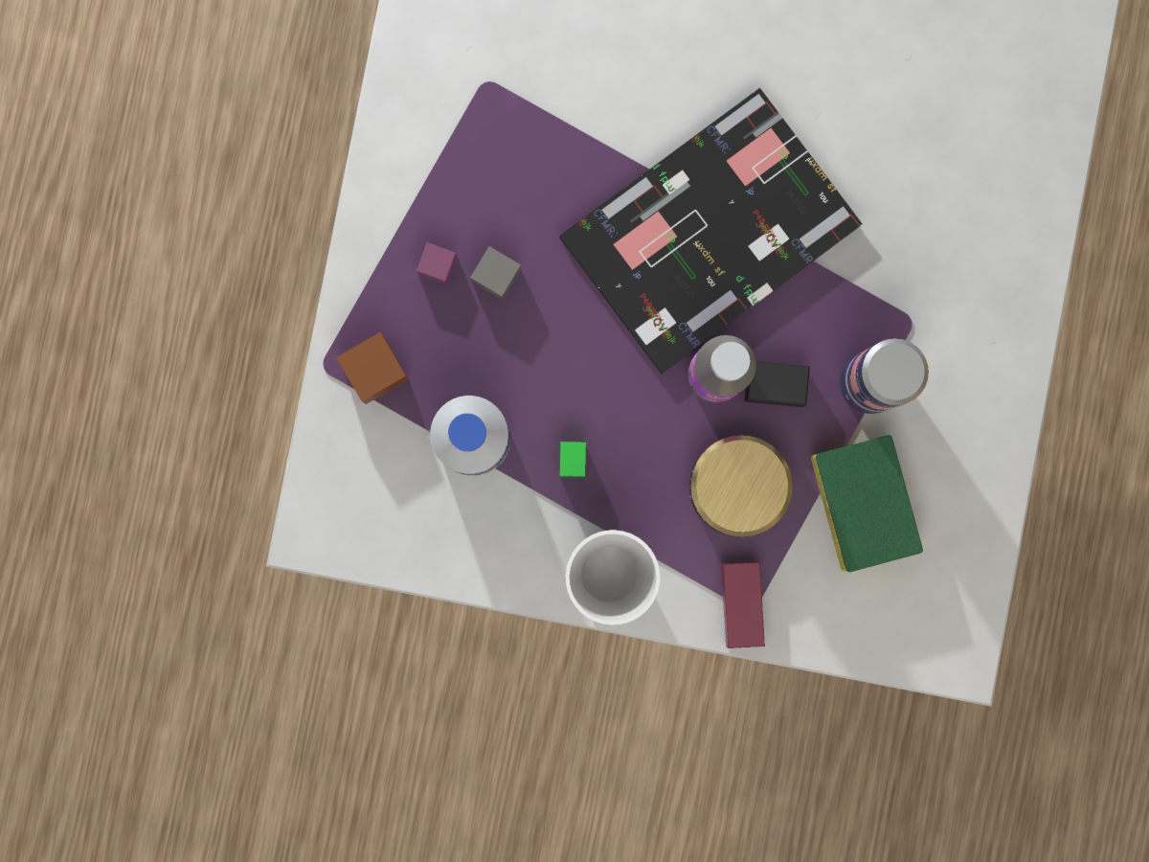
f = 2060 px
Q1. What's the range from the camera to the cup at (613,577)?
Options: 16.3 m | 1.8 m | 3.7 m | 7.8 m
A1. 1.8 m

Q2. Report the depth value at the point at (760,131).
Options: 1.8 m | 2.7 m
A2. 1.8 m

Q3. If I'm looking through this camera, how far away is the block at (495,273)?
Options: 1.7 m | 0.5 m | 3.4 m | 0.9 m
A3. 1.7 m

